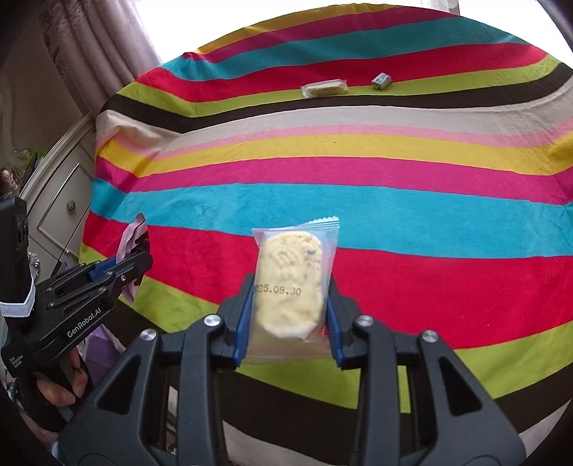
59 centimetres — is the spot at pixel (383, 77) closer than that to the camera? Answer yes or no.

yes

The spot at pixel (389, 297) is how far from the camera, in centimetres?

13.2 centimetres

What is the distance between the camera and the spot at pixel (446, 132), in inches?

8.1 inches

